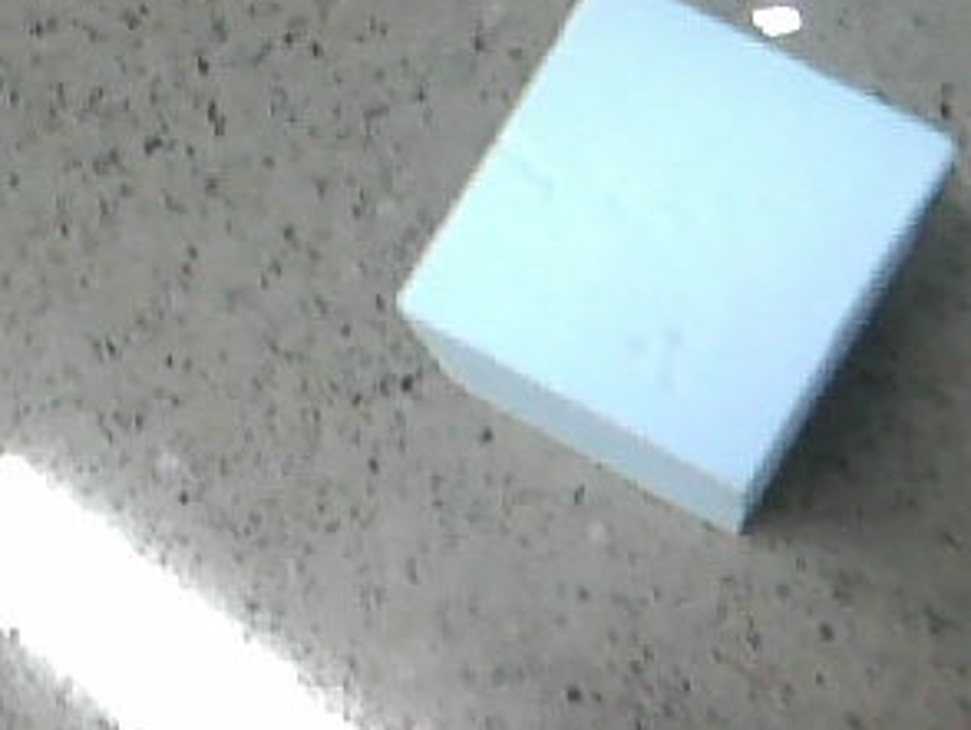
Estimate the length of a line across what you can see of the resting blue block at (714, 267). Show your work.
True size: about 5.8 cm
Edge pixels: (495, 145), (850, 343)
Size in pixels = sqrt((850 - 495)^2 + (343 - 145)^2) = 406 px
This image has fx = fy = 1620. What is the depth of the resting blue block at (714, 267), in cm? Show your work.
Depth = focal length * true size / size in pixels = 1620 * 5.8 / 406 = 23.1 cm
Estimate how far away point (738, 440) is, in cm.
22.8
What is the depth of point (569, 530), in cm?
29.1
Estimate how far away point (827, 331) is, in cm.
22.8
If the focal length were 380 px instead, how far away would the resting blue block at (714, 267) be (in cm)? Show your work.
Depth = focal length * true size / size in pixels = 380 * 5.8 / 406 = 5.4 cm
